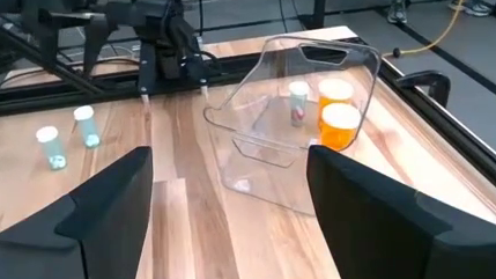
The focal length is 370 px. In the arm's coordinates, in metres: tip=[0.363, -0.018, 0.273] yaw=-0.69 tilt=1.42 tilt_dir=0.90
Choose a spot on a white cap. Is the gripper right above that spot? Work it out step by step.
White cap: at (342, 117)
Going straight down, the gripper lands: below the picture
Offset right in the picture ≈ 0.148 m
Offset up in the picture ≈ 0.302 m
Picture right, in the arm's axes = (cos(yaw), sin(yaw)) = (cos(-0.69), sin(-0.69)) = (0.771, -0.637)
Picture up, in the arm's axes = (-sin(yaw), cos(yaw)) = (0.637, 0.771)
Move = offset right × picture right + offset up × picture up = 0.148 × (0.771, -0.637) + 0.302 × (0.637, 0.771) = (0.306, 0.139) m
New position = tip + move = (0.363, -0.018) + (0.306, 0.139) = (0.669, 0.121) m
Length of the move = √(0.306² + 0.139²) = 0.336 m
Lined up (within 0.02 m)? 0.336 ≥ 0.02, so no
